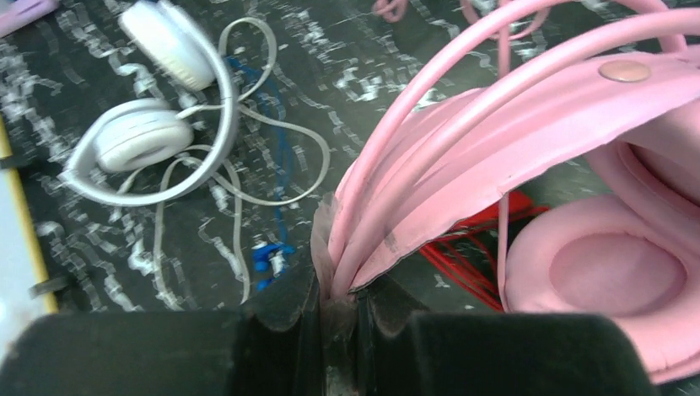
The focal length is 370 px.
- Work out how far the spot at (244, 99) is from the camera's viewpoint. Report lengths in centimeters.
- 38.1 cm.
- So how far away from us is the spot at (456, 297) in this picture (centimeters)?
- 34.6 cm.
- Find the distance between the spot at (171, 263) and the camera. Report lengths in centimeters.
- 40.5 cm.
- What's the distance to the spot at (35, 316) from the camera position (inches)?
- 15.8 in.
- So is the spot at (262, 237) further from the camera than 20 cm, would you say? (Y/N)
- Y.
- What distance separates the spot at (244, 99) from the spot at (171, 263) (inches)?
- 7.8 in.
